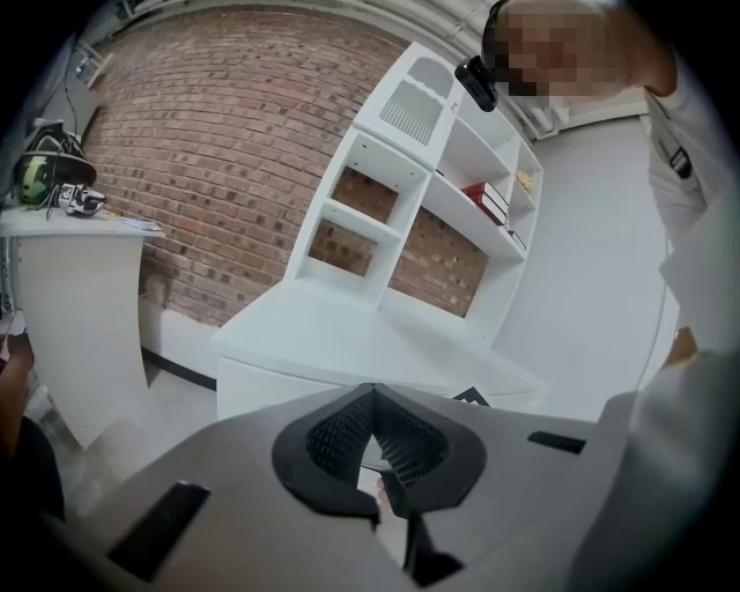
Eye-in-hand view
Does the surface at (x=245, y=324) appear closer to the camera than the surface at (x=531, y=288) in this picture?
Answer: yep
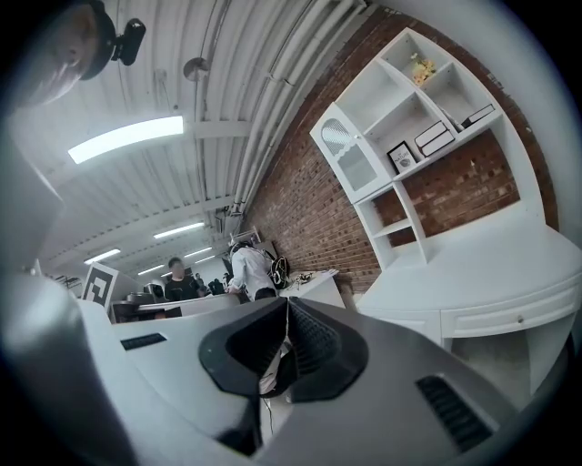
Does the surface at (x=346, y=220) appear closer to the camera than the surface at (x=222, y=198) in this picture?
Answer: yep
